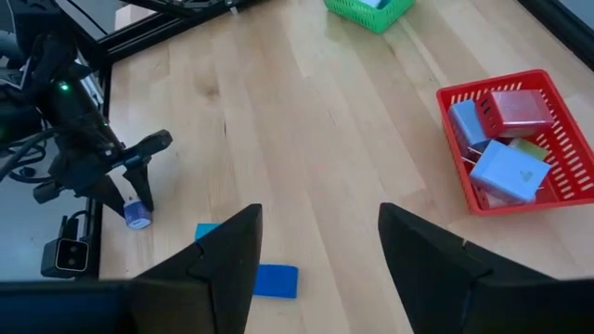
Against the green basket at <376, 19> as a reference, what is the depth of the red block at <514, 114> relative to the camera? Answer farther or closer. Closer
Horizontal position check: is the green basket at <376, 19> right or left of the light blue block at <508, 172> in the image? Left
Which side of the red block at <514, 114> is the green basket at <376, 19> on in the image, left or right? Left
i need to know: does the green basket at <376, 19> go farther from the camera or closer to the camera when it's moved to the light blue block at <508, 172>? Closer
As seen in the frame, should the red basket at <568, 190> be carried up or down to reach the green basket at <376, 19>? Up
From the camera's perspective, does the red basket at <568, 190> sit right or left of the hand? Right
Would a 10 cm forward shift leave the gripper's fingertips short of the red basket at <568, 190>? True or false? True
